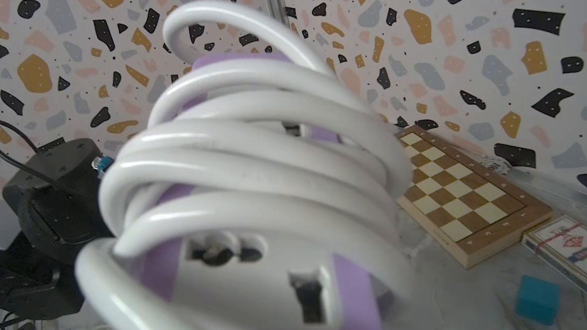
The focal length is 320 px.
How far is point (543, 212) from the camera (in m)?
0.383
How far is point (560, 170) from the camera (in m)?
0.450
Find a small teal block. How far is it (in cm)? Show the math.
Pixel: (538, 293)
Endpoints: (532, 319), (544, 280)
Size in pixels = √((544 - 532)² + (319 - 280)²) = 41 px
Actual size ≈ 4.0 cm
Distance = focal length · actual size / size in pixels = 320 · 4.0 / 41 = 31.2 cm
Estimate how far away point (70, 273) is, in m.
0.264
